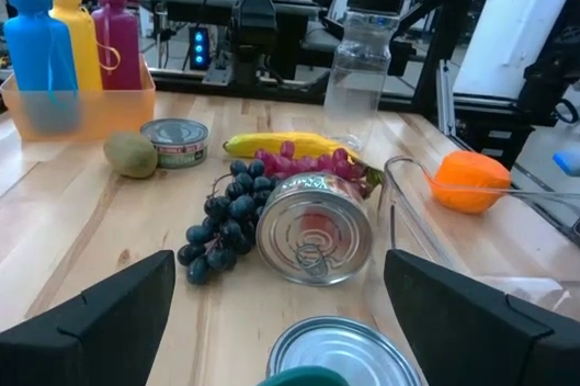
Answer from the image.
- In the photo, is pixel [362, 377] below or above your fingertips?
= Below
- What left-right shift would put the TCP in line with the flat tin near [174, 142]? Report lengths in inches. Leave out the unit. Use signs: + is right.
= -3.9
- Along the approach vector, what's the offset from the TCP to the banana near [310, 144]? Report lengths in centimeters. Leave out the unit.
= 35.6
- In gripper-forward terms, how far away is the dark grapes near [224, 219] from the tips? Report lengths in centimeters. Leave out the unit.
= 17.7
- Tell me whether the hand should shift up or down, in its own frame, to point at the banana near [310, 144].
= down
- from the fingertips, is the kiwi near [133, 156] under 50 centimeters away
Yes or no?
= Yes
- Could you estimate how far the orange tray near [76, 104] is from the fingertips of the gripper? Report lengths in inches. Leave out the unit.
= 17.0
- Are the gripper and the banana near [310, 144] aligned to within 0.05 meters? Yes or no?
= No
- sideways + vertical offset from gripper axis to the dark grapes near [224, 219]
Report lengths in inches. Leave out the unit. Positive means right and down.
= (-1.3, 2.4)
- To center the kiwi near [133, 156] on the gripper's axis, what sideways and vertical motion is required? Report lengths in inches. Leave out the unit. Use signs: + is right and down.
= (-5.3, 1.1)
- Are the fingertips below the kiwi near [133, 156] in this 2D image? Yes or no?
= Yes
